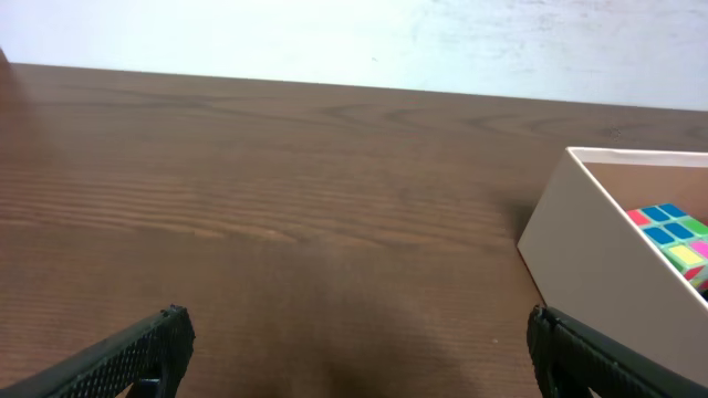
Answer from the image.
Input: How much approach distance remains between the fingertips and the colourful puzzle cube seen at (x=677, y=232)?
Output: I'd say 0.145 m.
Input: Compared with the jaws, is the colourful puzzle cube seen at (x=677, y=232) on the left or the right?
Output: Looks like right.
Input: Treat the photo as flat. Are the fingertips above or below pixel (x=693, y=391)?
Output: The fingertips appear above pixel (x=693, y=391) in the photo.
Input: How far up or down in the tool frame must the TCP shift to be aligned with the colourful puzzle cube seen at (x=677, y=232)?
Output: It's 0.059 m down in the gripper's frame.
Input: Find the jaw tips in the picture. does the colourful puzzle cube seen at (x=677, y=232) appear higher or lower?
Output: In the picture, the colourful puzzle cube seen at (x=677, y=232) appears higher than the jaw tips.
